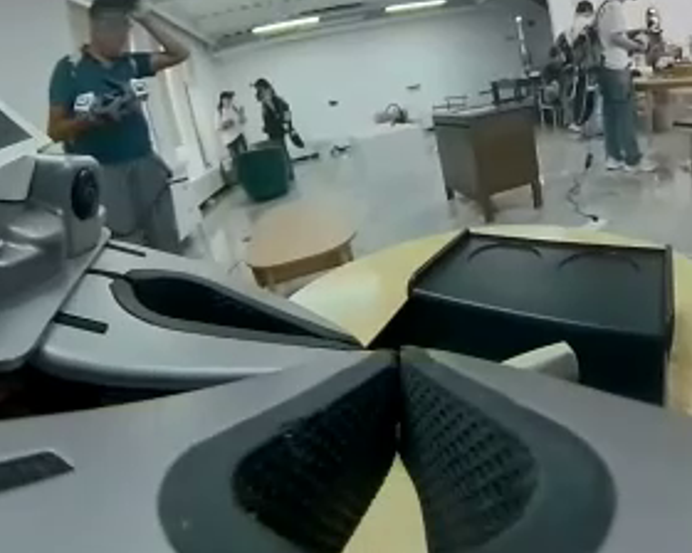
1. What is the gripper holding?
Nothing visible
2. How far is pixel <678, 80> from me, looking through this camera (meters)? A rough figure will do. Leave out the unit.
2.1
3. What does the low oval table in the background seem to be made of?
Wood
4. Could you check if pixel <282, 30> is closer to the camera than 9.8 meters? (yes/no)
Yes
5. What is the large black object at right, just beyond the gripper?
A black box-like object
